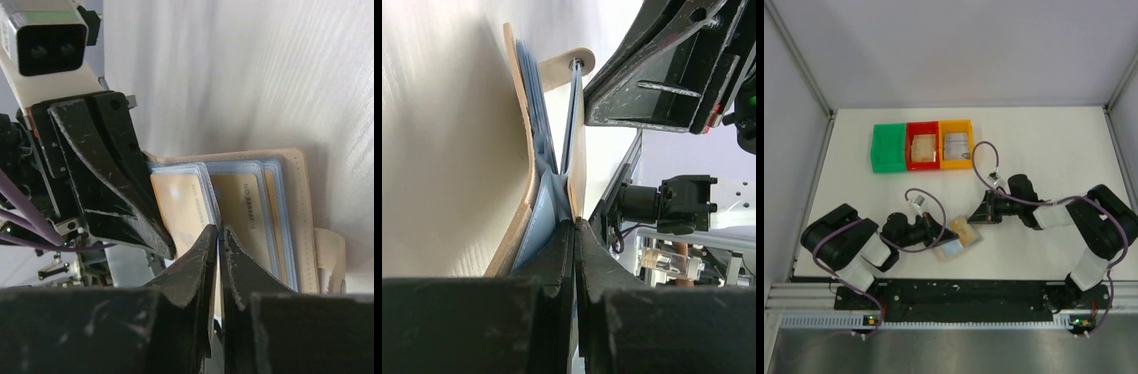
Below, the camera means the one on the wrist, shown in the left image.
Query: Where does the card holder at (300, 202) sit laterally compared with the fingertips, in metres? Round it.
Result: 0.04 m right, roughly.
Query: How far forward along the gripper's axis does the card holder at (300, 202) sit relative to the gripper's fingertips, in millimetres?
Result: The card holder at (300, 202): 6 mm.
